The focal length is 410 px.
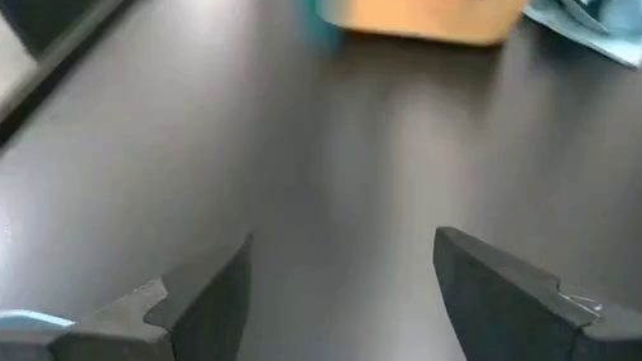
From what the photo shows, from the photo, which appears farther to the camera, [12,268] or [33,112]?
[33,112]

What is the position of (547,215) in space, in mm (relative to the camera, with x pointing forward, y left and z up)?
(365, -199, -30)

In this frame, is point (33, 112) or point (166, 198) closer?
point (166, 198)

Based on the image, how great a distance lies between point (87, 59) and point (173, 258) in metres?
0.325

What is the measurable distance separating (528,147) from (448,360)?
0.230 metres

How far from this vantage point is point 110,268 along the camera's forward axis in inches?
13.57

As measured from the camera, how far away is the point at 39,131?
0.439 meters

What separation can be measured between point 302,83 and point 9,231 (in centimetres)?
32.7

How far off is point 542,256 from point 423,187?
112 mm

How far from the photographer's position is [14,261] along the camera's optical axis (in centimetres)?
35.0

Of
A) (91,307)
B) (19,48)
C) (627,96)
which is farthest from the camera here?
(19,48)

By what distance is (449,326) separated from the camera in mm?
311

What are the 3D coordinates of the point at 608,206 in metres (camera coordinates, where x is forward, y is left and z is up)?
(0.369, -0.255, -0.023)

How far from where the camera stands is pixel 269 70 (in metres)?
0.487

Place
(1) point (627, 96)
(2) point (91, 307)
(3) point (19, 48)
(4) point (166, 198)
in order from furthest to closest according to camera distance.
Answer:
(3) point (19, 48) > (1) point (627, 96) > (4) point (166, 198) > (2) point (91, 307)

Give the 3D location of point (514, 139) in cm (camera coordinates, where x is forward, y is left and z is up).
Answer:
(41.7, -19.6, 4.2)

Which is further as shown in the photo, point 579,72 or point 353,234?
point 579,72

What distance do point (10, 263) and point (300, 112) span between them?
30.5 cm

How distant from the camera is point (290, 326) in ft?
1.030

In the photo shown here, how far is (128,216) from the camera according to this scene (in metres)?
0.373

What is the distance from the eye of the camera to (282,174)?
39.7cm

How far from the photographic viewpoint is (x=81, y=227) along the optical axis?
1.206ft

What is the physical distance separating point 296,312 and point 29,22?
180.9 centimetres
